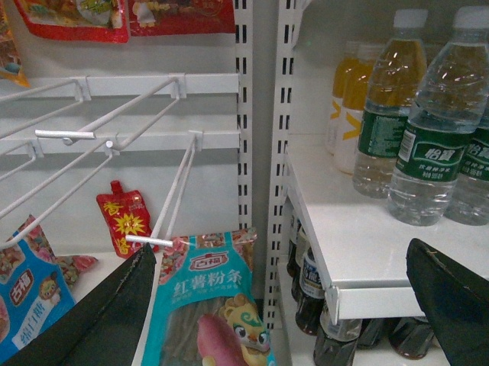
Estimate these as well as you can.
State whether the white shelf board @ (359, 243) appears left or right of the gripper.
Relative to my fingers, the white shelf board @ (359, 243) is on my right.
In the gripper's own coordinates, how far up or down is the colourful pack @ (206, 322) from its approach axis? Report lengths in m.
The TCP, moving up or down in the gripper's own frame to center on the colourful pack @ (206, 322), needs to go 0.34 metres down.
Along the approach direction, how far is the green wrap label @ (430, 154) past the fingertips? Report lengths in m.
Depth-wise, along the approach, the green wrap label @ (430, 154) lies in front of the fingers by 0.21 metres.
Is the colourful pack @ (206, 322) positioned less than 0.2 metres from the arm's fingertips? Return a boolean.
False
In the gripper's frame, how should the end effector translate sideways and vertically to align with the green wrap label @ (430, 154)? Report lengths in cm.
To line the gripper up with the green wrap label @ (430, 154) in its own frame, it should move 18 centimetres to the right and 6 centimetres down.
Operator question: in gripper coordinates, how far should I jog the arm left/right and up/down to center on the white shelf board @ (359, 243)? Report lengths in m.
To center the white shelf board @ (359, 243) on the tool axis, the gripper moves 0.11 metres to the right and 0.15 metres down.
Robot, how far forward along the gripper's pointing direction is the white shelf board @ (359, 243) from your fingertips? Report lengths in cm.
To be level with the white shelf board @ (359, 243), the gripper must still advance 18 centimetres.
